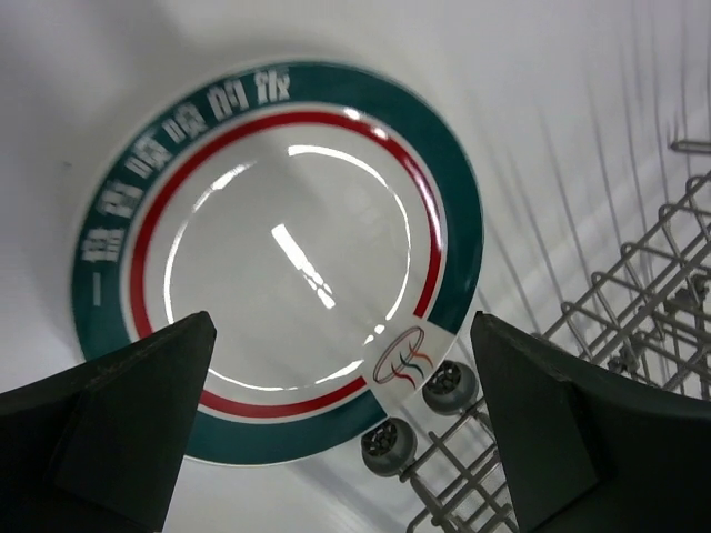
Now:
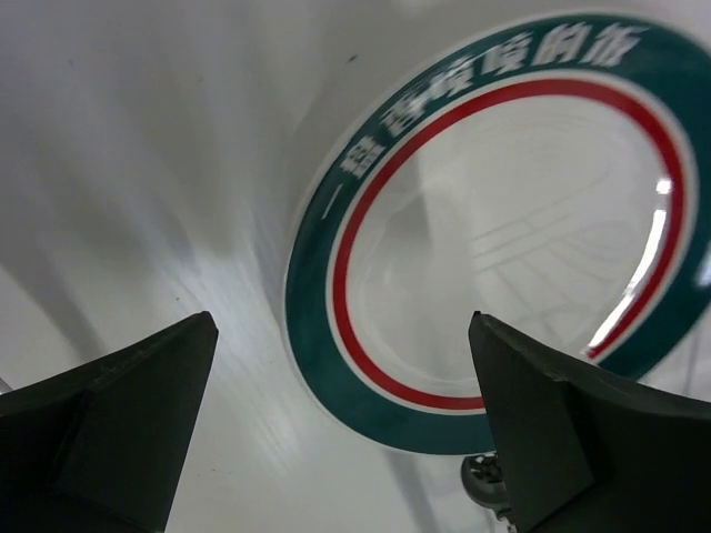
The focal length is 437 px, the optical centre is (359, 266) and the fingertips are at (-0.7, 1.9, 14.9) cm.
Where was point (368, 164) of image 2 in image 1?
[116, 247]
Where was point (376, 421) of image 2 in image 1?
[271, 446]
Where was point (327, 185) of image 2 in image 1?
[82, 279]
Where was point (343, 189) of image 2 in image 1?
[104, 275]
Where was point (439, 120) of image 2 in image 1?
[164, 190]
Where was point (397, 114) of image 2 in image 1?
[115, 202]
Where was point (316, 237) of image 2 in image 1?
[100, 323]
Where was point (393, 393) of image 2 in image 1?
[271, 416]
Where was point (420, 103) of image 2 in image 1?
[133, 185]
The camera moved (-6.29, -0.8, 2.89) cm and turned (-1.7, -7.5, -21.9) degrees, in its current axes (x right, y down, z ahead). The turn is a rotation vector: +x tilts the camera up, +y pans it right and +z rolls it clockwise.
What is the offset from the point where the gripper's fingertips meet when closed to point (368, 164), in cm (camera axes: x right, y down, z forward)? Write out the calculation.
Same point in image 1: (116, 247)
Lens distortion: small
With the camera's turn undone = (116, 247) rotated by (1.7, 7.5, 21.9) degrees = (209, 162)
Disparity in x = 209 - 368 = -159 px
Pixels from centre = 209 - 359 = -150 px
Depth = (focal length * move right - pixels from centre * move ahead) / disparity = (437 * (-6.29) - (-150) * 2.89) / (-159) = (-2748.73 - (-433.5)) / (-159) = -2315.23 / (-159) = 14.6 cm
Right of the camera = (x - centre x) * depth / focal length = (368 - 359) * 14.6 / 437 = 0.3 cm
Down from the camera = (y - centre y) * depth / focal length = (164 - 266) * 14.6 / 437 = -3.4 cm
Offset = (right, down, depth) - fingertips = (0.3, -3.4, 14.6) - (-0.7, 1.9, 14.9) = (1.0, -5.3, -0.3) cm
Between the fingers? no
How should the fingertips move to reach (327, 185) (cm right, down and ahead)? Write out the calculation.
Same point in image 1: (82, 279)
Lens distortion: small
With the camera's turn undone = (82, 279) rotated by (1.7, 7.5, 21.9) degrees = (171, 179)
Disparity in x = 171 - 327 = -156 px
Pixels from centre = 171 - 359 = -188 px
Depth = (focal length * move right - pixels from centre * move ahead) / disparity = (437 * (-6.29) - (-188) * 2.89) / (-156) = (-2748.73 - (-543.32)) / (-156) = -2205.41 / (-156) = 14.1 cm
Right of the camera = (x - centre x) * depth / focal length = (327 - 359) * 14.1 / 437 = -1.0 cm
Down from the camera = (y - centre y) * depth / focal length = (185 - 266) * 14.1 / 437 = -2.6 cm
Offset = (right, down, depth) - fingertips = (-1.0, -2.6, 14.1) - (-0.7, 1.9, 14.9) = (-0.3, -4.5, -0.8) cm
Between the fingers? no
